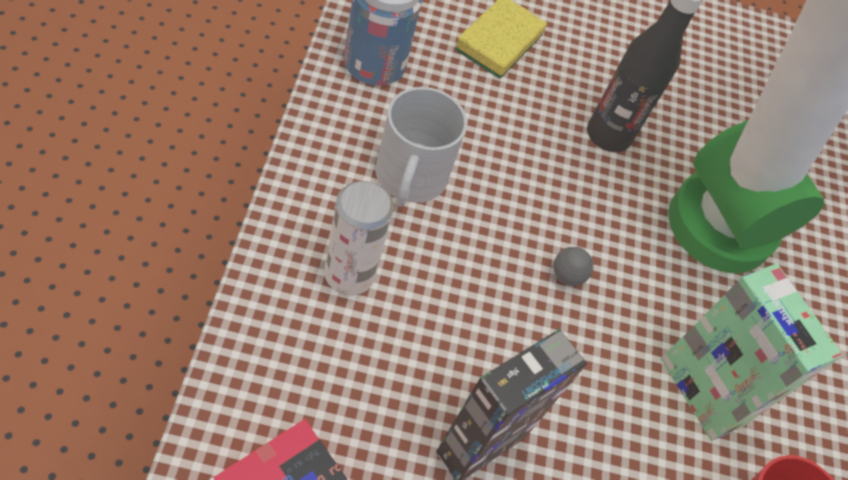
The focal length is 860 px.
For this image, is the camera closer to pixel (198, 14) or not, when compared with pixel (826, 157)? True or false? -> False
How far away does the box located at (509, 404) sit from the point where this was shot? -> 65.5 cm
depth of the ball located at (573, 266) -> 90.6 cm
How far is the bottle located at (641, 78) from me, looking through this camera? -> 94.8 cm
Is pixel (188, 90) nearer the camera than pixel (736, 346), or is it the reverse? -> Pixel (736, 346)
Which sits in front relative to the camera, pixel (353, 79) or pixel (30, 18)? -> Pixel (353, 79)
please estimate depth for pixel (692, 37) -> 119.4 cm
